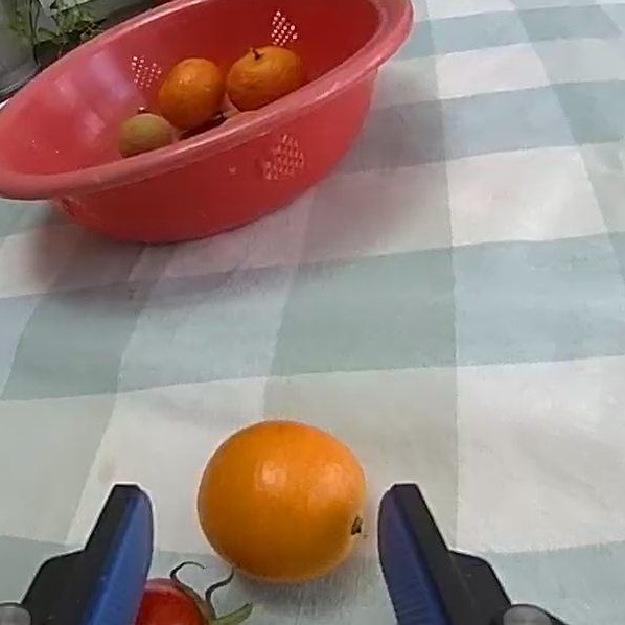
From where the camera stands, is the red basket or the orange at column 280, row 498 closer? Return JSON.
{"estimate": "orange"}
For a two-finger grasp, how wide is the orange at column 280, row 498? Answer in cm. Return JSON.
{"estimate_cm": 3.5}
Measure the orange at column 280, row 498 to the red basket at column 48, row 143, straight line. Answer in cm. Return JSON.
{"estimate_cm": 23.1}
